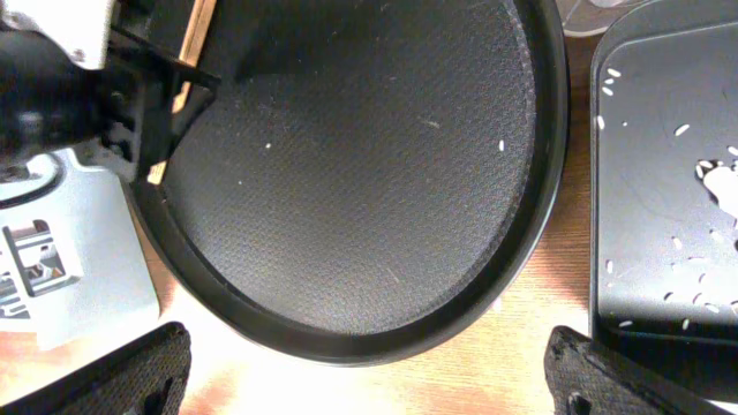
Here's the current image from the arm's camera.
[request] I want to know how far pixel <477, 102> is from the camera. Give it in cm.
[reply] 22.9 cm
[request] Can you see whether pixel <234, 301> or pixel <25, 107> is farther from the camera?
[reply] Pixel <234, 301>
[request] Between pixel <76, 332> and pixel <715, 351>, what's closest to the camera?
[reply] Pixel <715, 351>
[request] How far away from the viewer does pixel <650, 312> sit, in cm?
[reply] 21.9 cm
[request] Report the depth value at pixel <241, 322>. Give it in cm.
[reply] 33.6 cm
[request] What's the length of the vector from pixel <241, 322> to pixel <650, 312>, in cm?
[reply] 30.7 cm
